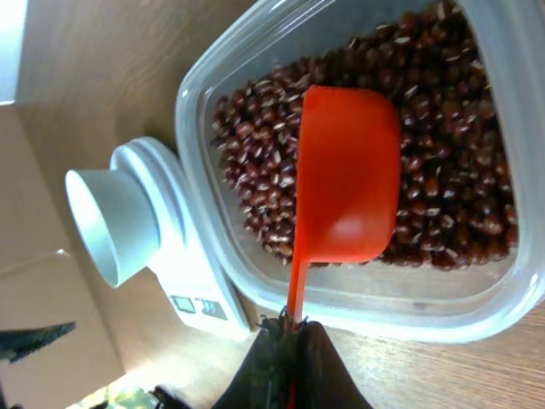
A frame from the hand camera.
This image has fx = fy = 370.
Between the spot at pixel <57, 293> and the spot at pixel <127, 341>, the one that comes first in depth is the spot at pixel <127, 341>.
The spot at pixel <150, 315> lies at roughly 66.3 centimeters from the camera.
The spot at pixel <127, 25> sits 37.6 centimeters from the camera.
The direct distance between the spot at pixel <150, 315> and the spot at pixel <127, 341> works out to 31.5 centimeters.
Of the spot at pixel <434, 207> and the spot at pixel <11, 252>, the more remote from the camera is the spot at pixel <11, 252>.
